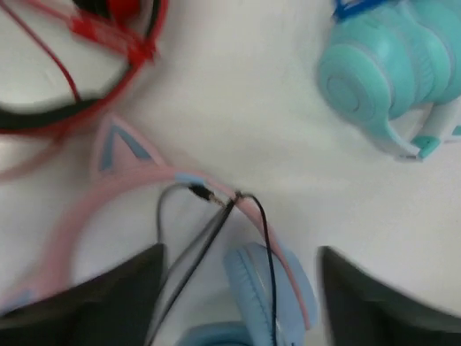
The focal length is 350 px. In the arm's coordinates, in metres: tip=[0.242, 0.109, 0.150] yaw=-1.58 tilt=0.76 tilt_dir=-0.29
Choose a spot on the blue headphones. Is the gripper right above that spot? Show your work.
Blue headphones: pixel (402, 55)
Where the gripper would land: (202, 208)
Gap right in the image: about 0.128 m
Gap up in the image: about 0.111 m
Image right, in the arm's axes = (cos(yaw), sin(yaw)) = (cos(-1.58), sin(-1.58)) = (-0.009, -1.000)
Image up, in the arm's axes = (-sin(yaw), cos(yaw)) = (1.000, -0.009)
Move = gap right * image right + gap up * image up = 0.128 * (-0.009, -1.000) + 0.111 * (1.000, -0.009) = (0.110, -0.129) m
Target = tip + move = (0.242, 0.109) + (0.110, -0.129) = (0.352, -0.020) m
Length of the move = sqrt(0.110^2 + (-0.129)^2) = 0.170 m
Lined up (within 0.02 m)? 0.170 >= 0.02, so no
